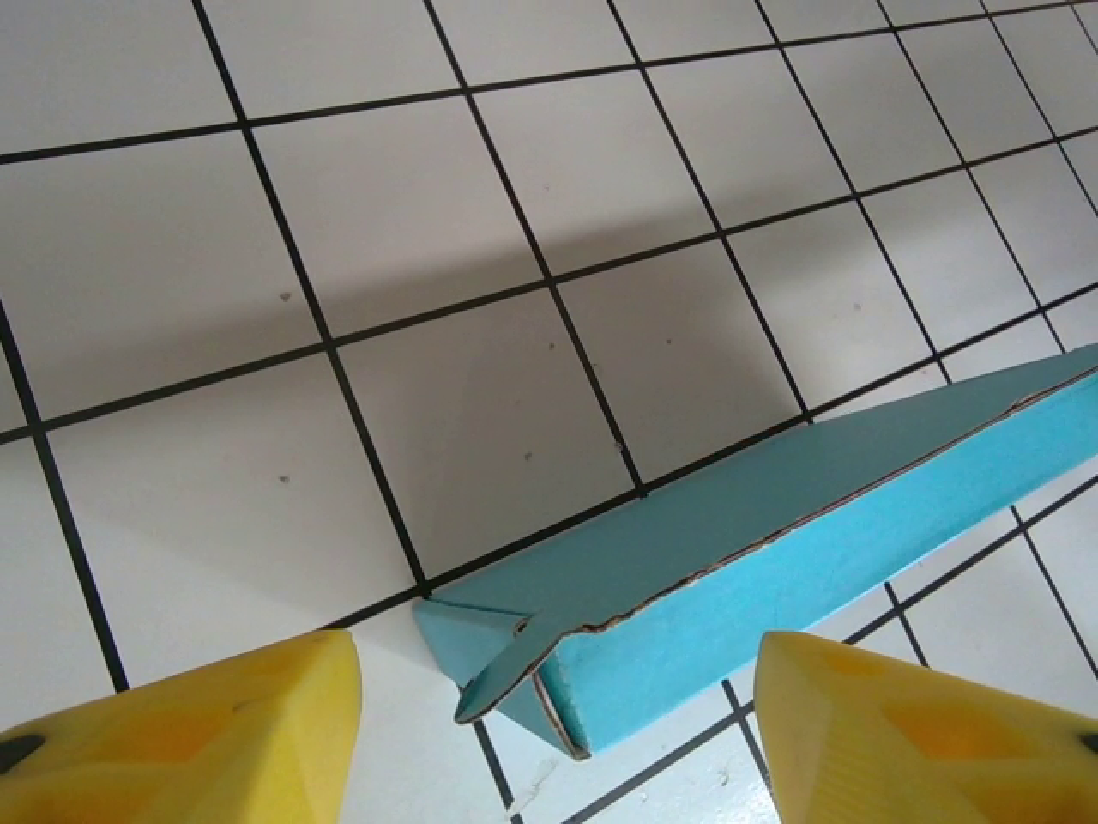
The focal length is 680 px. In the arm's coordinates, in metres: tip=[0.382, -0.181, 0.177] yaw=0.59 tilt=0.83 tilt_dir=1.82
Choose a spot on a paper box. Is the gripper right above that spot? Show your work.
Paper box: at (546, 618)
Where the gripper would land: (484, 654)
Offset right in the image ≈ 0.013 m
Offset up in the image ≈ 0.006 m
Image right, in the arm's axes = (cos(yaw), sin(yaw)) = (cos(0.59), sin(0.59)) = (0.831, 0.556)
Image up, in the arm's axes = (-sin(yaw), cos(yaw)) = (-0.556, 0.831)
Move = offset right × image right + offset up × image up = 0.013 × (0.831, 0.556) + 0.006 × (-0.556, 0.831) = (0.007, 0.012) m
Goal = tip + move = (0.382, -0.181) + (0.007, 0.012) = (0.389, -0.169) m
Length of the move = √(0.007² + 0.012²) = 0.014 m
Lined up (within 0.02 m)? 0.014 < 0.02, so yes
